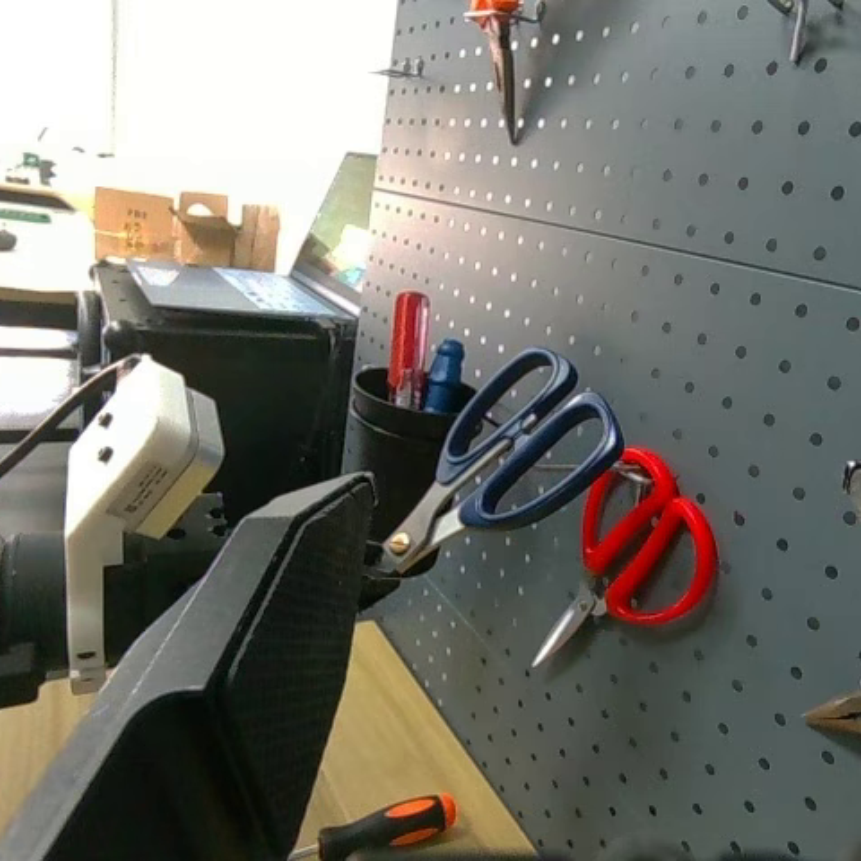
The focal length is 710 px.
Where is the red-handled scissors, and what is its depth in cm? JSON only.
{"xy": [608, 592], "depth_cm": 36.8}
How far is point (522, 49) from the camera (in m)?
0.445
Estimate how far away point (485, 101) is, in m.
0.484
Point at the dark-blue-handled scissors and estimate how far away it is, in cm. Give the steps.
Location: (524, 438)
Opposite edges: (391, 573), (583, 392)
Size in pixels = sqrt((583 - 391)^2 + (573 - 392)^2) = 264 px
Real size ≈ 11.1 cm
Depth = focal length * real size / size in pixels = 710 * 11.1 / 264 = 29.9 cm
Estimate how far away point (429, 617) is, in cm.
56.9
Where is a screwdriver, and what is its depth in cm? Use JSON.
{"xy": [413, 820], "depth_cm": 44.0}
